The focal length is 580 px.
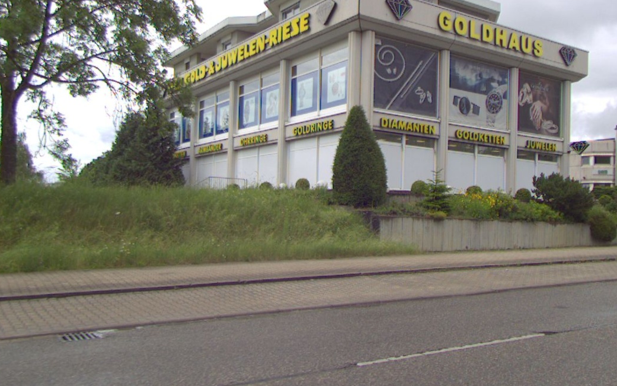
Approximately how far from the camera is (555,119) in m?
34.9

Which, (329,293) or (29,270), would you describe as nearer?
(329,293)

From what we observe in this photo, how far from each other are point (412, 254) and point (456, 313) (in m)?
8.11

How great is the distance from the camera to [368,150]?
21.6 meters

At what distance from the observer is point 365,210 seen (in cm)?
2038

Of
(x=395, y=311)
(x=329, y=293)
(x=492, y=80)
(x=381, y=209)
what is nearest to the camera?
(x=395, y=311)

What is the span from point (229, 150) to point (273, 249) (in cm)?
2213

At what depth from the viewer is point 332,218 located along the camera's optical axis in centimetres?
1968

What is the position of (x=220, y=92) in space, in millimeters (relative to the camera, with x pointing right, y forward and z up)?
(-6109, 40509, 6741)

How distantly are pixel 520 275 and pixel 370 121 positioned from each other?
14.3 meters

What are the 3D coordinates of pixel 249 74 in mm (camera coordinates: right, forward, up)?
(-3633, 35687, 6968)

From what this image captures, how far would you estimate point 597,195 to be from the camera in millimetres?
31117

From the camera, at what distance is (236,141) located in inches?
1429

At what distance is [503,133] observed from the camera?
3207cm

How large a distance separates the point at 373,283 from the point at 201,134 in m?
31.6

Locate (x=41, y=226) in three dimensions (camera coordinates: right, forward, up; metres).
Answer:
(-6.84, 14.78, -0.83)

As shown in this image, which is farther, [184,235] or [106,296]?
[184,235]

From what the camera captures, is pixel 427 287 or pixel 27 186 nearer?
pixel 427 287

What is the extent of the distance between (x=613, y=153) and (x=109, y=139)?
164ft

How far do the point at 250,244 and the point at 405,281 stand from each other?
489 centimetres

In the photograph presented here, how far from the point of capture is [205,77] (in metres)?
39.0

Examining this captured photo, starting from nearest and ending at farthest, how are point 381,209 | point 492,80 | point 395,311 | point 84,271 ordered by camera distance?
point 395,311 → point 84,271 → point 381,209 → point 492,80

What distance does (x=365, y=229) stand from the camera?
19.8 meters
